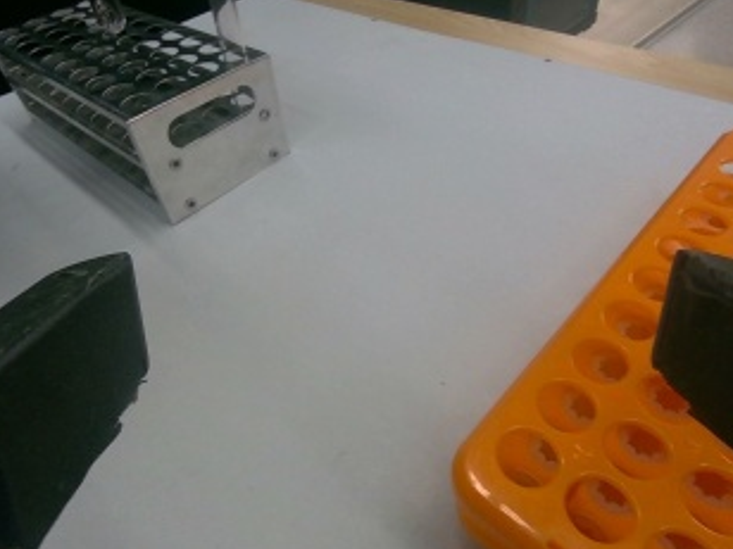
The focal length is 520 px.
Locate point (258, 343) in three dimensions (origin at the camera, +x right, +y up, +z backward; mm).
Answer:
(-53, -34, -255)

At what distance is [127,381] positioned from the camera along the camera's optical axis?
82 millimetres

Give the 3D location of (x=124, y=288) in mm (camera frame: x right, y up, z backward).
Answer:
(-38, -2, -81)

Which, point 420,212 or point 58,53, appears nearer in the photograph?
point 420,212

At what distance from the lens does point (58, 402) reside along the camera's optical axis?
0.216 ft

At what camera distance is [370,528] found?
190 mm

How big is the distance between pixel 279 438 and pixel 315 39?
42.9cm

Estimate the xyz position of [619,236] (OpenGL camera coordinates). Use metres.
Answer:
(0.138, 0.021, -0.282)

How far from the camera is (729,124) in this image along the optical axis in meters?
0.34

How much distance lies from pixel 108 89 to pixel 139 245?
0.317 ft

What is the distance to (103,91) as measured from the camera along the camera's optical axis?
307 millimetres

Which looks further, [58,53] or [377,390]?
[58,53]

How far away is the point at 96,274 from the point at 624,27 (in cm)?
246.3

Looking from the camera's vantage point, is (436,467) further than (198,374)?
No

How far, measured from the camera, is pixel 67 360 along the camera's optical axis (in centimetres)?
6.8

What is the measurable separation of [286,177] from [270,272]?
3.56 inches

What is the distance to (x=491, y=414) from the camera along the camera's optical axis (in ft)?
0.54

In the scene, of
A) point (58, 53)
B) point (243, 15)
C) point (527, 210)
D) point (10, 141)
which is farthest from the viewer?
point (243, 15)

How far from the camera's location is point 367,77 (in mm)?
448

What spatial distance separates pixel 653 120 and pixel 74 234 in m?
0.40

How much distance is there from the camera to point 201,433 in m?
0.22

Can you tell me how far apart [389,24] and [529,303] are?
15.17 inches

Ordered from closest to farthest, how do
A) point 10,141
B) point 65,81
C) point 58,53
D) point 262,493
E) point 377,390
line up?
point 262,493 → point 377,390 → point 65,81 → point 58,53 → point 10,141
